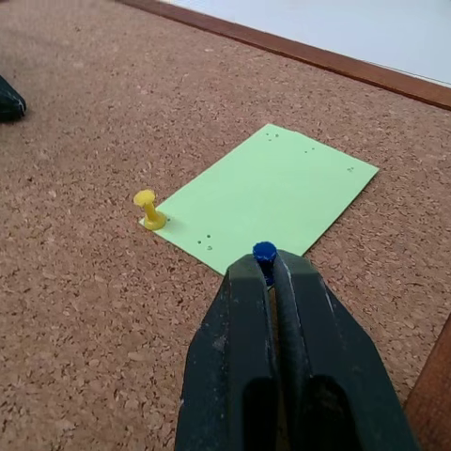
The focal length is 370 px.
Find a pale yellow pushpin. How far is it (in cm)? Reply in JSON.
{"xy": [149, 209], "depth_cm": 11.8}
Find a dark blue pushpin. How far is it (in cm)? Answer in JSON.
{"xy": [263, 252], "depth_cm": 9.8}
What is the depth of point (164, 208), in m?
0.13
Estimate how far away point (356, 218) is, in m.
0.12
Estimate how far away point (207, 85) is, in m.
0.19
